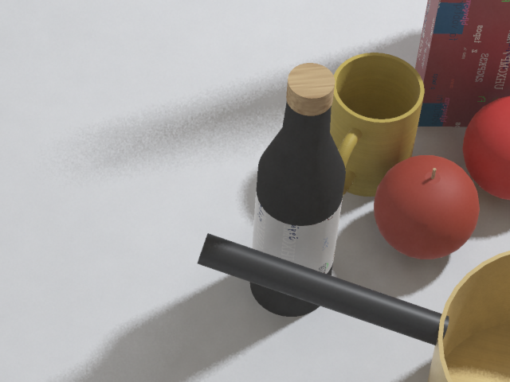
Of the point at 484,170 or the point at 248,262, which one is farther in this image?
the point at 484,170

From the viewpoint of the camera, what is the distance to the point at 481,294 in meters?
1.11

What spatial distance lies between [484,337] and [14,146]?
39.8cm

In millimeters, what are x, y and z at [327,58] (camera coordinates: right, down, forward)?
(61, -111, 1314)

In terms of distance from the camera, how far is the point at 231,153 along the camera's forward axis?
49.16 inches

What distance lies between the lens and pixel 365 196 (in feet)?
4.03

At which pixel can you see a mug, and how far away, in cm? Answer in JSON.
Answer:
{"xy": [376, 99], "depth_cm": 123.5}

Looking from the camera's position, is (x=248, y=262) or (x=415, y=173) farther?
(x=415, y=173)

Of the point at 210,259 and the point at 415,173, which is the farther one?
the point at 415,173

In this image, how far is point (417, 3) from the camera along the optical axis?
135.7 centimetres

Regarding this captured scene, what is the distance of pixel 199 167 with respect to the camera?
123.9 cm

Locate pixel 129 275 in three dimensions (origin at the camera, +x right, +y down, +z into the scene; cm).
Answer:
(-9.4, 6.4, 117.4)

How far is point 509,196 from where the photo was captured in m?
1.20

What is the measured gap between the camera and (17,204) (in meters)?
1.21

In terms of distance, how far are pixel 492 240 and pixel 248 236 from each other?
18.8cm

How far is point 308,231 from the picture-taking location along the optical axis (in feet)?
3.52

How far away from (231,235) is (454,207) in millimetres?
175

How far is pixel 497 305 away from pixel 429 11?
9.27 inches
